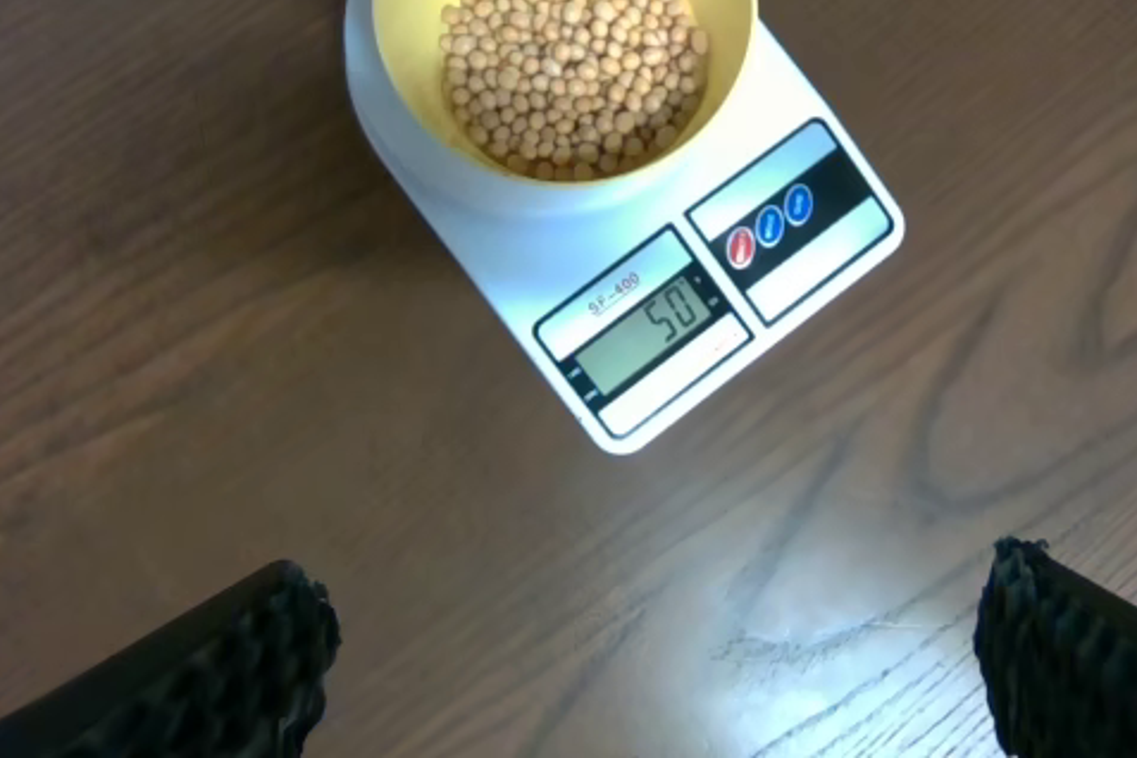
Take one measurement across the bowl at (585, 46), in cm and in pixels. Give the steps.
True span ≈ 11.6 cm
Edges: (377, 46), (749, 46)
Apparent span = 749 − 377 = 372 px
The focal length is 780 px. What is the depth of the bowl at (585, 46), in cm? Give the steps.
Distance from the camera = focal length × true span / apparent span = 780 × 11.6 / 372 = 24.3 cm
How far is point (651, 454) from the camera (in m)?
0.310
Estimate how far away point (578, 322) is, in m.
0.292
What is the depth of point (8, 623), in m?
0.289
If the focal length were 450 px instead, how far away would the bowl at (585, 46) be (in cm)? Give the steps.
Distance from the camera = focal length × true span / apparent span = 450 × 11.6 / 372 = 14.0 cm
